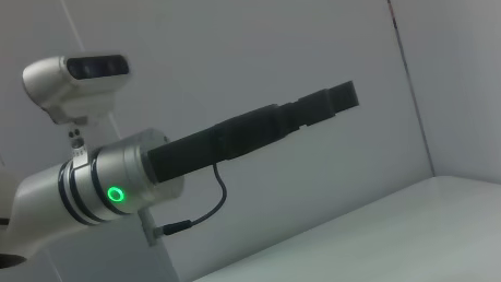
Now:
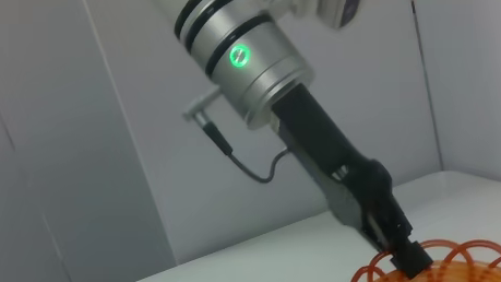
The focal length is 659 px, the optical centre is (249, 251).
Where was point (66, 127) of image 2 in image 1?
[63, 158]
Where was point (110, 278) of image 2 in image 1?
out of view
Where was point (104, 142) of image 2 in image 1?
hidden
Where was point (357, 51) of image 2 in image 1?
[343, 66]
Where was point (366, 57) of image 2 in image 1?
[352, 71]
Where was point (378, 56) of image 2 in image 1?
[364, 69]
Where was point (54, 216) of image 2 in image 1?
[56, 247]
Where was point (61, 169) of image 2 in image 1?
hidden
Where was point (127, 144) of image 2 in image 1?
hidden
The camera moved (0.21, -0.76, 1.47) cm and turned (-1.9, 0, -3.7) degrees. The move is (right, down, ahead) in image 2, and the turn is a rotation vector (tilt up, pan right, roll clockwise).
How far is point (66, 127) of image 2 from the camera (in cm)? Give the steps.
In image 1: (63, 158)
Lens distortion: small
Corrected for the turn = (63, 158) rotated by (1.9, 0, 3.7) degrees = (69, 124)
Disparity in x = 69 - 66 = 3 px, too small to triangulate
Estimated depth ≈ 113.8 cm
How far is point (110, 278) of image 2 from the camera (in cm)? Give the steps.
In image 1: out of view, so can't triangulate
Estimated depth ≈ 124.0 cm
